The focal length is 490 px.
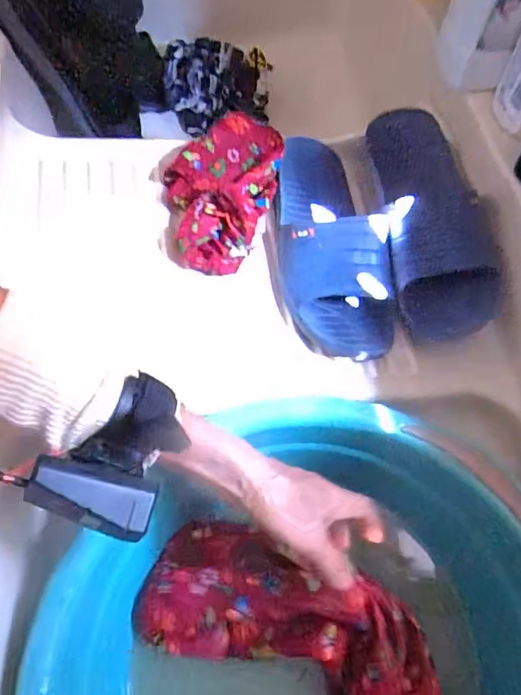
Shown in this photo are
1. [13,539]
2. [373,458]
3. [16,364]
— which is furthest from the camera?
[373,458]

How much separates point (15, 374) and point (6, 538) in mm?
182

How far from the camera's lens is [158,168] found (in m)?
0.50

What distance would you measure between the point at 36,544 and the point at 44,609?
68 mm

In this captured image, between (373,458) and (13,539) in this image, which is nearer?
(13,539)

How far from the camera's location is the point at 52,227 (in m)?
0.51

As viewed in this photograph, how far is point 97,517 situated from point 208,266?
0.825 ft

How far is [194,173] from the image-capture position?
1.553 ft

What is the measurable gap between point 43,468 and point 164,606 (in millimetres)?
209

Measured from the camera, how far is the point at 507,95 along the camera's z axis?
0.46 metres

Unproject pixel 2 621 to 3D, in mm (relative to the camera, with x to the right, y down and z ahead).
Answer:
(-185, 197, 356)

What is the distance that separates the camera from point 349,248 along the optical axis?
44.7 cm

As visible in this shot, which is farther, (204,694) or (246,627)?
(204,694)

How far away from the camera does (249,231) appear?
1.494ft

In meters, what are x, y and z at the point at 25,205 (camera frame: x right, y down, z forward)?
(-0.236, -0.143, 0.494)

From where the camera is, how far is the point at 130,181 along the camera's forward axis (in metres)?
0.50

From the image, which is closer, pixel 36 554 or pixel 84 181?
pixel 36 554

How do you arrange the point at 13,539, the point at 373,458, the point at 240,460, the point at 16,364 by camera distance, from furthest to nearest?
the point at 373,458, the point at 13,539, the point at 240,460, the point at 16,364

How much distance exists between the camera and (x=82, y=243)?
530 mm

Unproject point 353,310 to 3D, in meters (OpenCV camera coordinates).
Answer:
(0.089, -0.036, 0.473)

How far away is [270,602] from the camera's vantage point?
39.8 cm

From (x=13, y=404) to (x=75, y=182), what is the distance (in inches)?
12.08

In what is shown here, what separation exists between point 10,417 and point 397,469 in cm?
31.8
